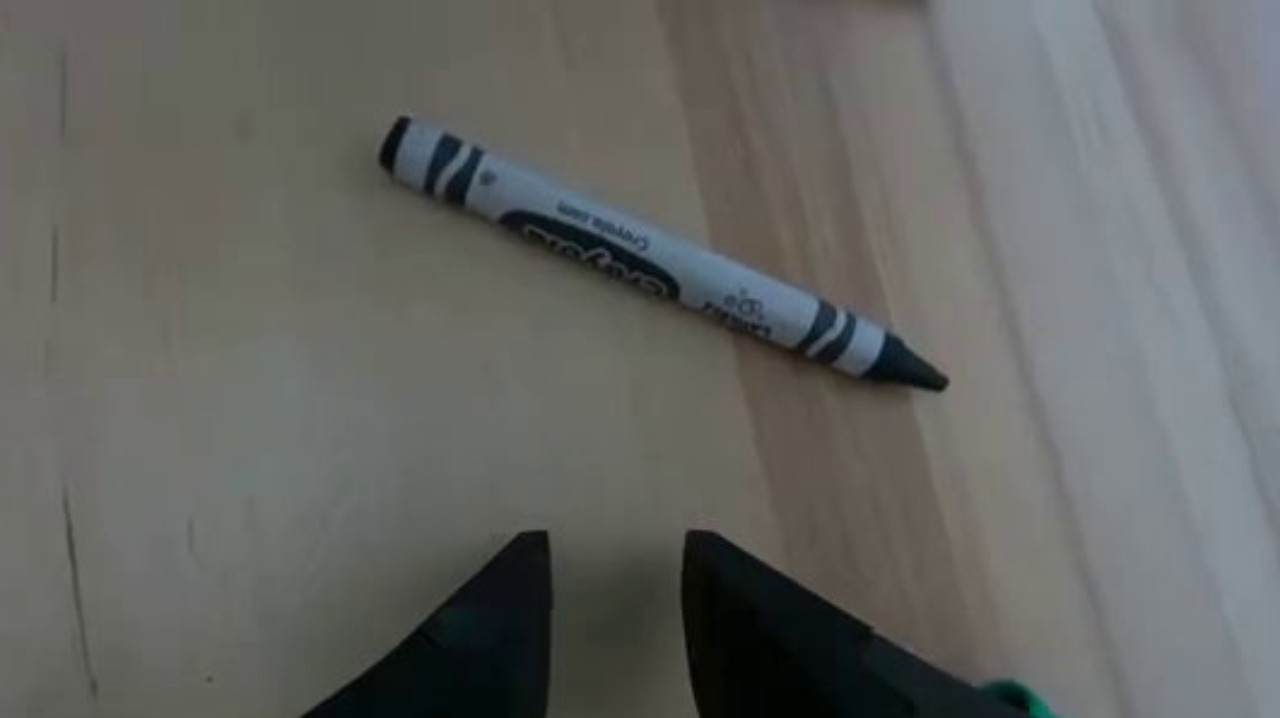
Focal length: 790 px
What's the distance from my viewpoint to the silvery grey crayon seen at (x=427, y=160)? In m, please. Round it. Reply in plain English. The depth of the silvery grey crayon seen at (x=427, y=160) is 0.11 meters.
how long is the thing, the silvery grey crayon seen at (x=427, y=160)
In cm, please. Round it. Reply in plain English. The maximum extent of the silvery grey crayon seen at (x=427, y=160) is roughly 9 centimeters.
